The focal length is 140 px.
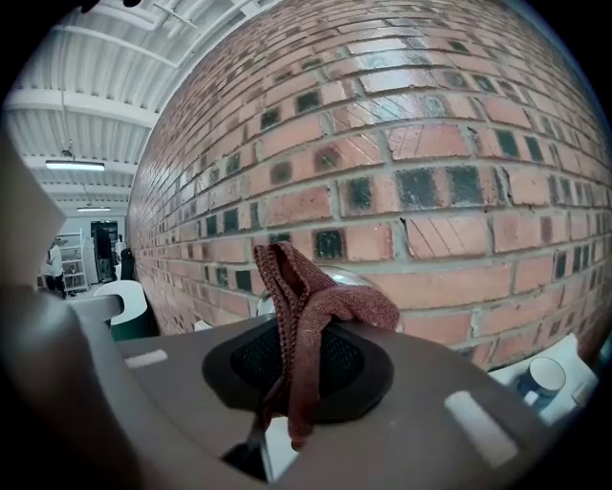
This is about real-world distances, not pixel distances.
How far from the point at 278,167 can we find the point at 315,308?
217mm

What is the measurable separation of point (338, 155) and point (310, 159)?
4.1 centimetres

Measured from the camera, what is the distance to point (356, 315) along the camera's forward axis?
3.35 inches

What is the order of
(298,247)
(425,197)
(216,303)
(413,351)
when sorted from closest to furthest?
(413,351)
(425,197)
(298,247)
(216,303)

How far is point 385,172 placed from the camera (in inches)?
6.12

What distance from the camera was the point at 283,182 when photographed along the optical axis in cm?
21.7

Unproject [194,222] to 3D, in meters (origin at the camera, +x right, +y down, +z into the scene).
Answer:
(-0.313, -0.057, 0.350)

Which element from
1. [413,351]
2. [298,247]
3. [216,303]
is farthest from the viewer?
[216,303]

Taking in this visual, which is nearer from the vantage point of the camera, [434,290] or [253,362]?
[253,362]

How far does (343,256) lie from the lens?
0.187 meters

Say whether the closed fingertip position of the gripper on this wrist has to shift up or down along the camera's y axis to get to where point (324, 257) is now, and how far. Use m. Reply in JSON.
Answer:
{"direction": "up", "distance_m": 0.032}

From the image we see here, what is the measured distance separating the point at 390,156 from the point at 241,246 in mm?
284

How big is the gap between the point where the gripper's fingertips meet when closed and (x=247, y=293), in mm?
205

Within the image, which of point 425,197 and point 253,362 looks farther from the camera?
point 425,197

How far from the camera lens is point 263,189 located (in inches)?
9.23

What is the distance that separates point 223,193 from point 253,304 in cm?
24.4

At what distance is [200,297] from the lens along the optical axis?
37.1cm

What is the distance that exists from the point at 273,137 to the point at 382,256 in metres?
0.258

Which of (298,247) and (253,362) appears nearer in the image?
(253,362)

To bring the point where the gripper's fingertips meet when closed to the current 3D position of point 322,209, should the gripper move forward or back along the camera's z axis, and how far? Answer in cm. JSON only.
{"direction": "forward", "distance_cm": 8.8}

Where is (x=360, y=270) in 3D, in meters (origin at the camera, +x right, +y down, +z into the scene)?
(0.072, 0.036, 0.179)

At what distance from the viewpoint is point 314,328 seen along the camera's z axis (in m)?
0.082

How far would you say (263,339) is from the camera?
7.2 centimetres

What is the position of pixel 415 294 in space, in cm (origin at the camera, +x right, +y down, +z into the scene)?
(13.9, 6.5, 15.0)

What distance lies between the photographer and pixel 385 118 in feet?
0.472

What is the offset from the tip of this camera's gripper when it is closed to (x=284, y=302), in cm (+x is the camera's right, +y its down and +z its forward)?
(-0.6, -1.4, -1.8)

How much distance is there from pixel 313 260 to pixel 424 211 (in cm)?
15.9
